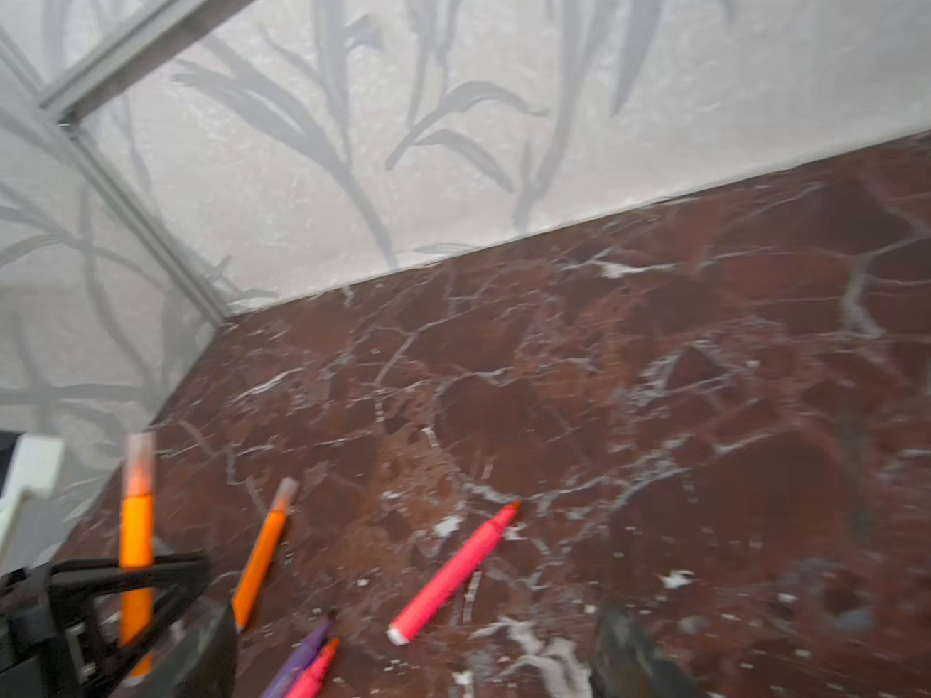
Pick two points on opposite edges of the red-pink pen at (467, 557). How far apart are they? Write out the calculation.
True size ≈ 12.4 cm
Endpoints: (392, 641), (518, 502)
Size in the image = √((518 - 392)² + (641 - 502)²) = 188 px
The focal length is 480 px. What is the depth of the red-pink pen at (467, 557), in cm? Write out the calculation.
Distance from the camera = focal length × true size / size in the image = 480 × 12.4 / 188 = 31.7 cm
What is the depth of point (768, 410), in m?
0.321
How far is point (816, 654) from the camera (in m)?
0.232
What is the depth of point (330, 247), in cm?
76.0
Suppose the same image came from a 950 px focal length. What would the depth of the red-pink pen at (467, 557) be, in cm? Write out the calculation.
Distance from the camera = focal length × true size / size in the image = 950 × 12.4 / 188 = 62.7 cm
